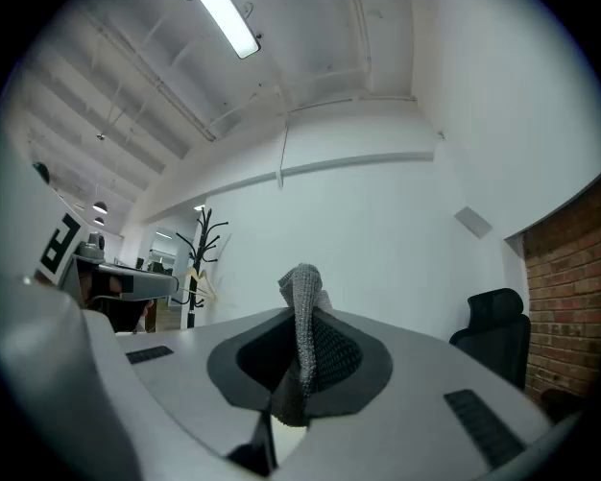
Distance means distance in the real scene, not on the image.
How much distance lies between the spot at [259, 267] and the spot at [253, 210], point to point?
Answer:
502 mm
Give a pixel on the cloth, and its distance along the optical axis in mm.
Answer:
[302, 312], 98 mm
